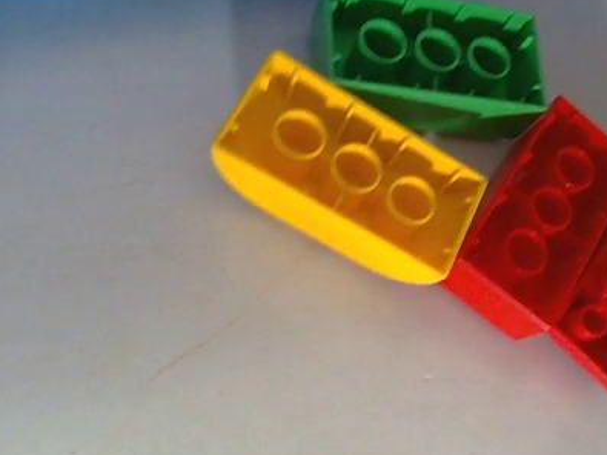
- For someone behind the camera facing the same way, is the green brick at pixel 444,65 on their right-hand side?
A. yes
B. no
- A
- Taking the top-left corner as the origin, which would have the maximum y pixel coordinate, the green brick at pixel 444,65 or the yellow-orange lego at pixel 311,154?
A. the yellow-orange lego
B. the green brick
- A
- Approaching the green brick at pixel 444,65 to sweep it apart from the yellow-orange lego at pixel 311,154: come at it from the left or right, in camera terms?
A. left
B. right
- A
